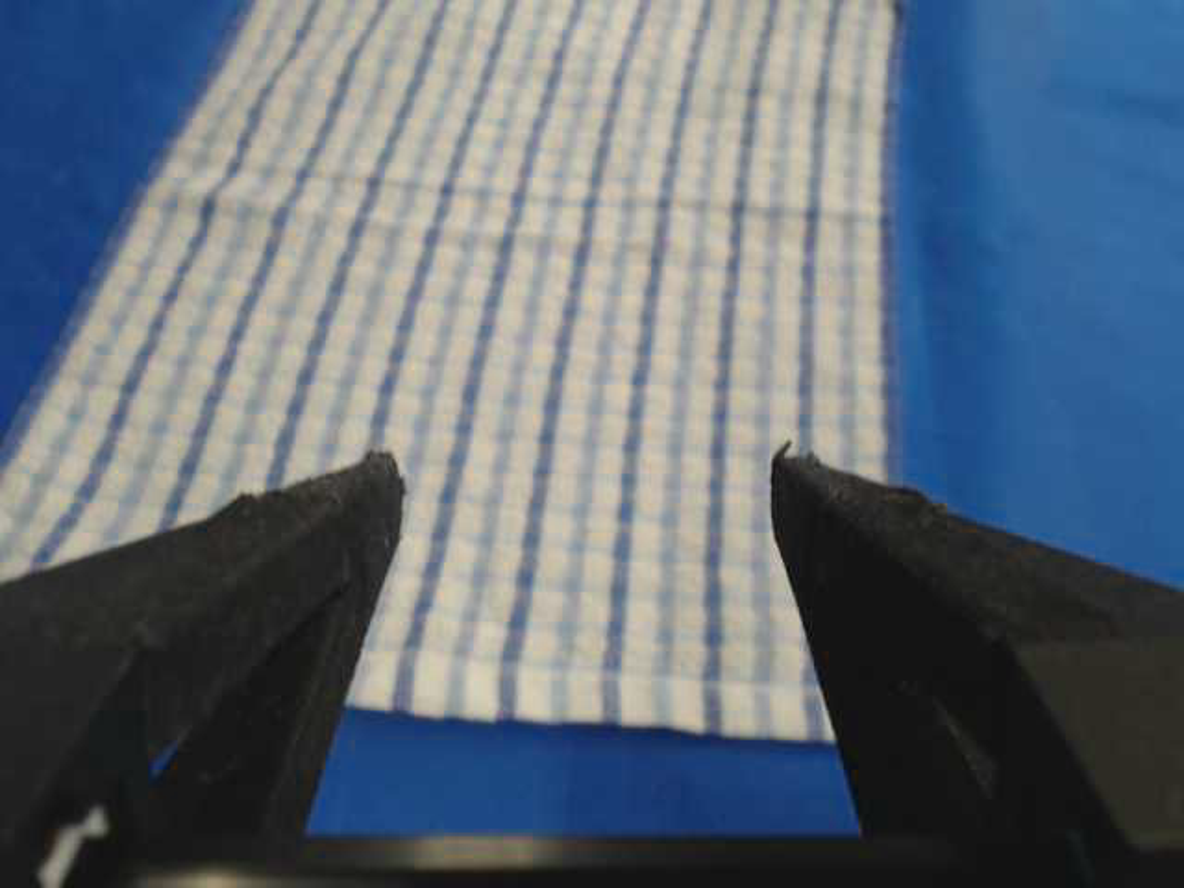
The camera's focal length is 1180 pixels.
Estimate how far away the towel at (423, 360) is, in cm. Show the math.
True span ≈ 26.3 cm
Edges: (64, 353), (885, 371)
Span in pixels = sqrt((885 - 64)^2 + (371 - 353)^2) = 821 px
Distance = focal length * true span / span in pixels = 1180 * 26.3 / 821 = 37.8 cm
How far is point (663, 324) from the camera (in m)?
0.389
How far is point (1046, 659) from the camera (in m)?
0.090
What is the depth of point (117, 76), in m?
0.458
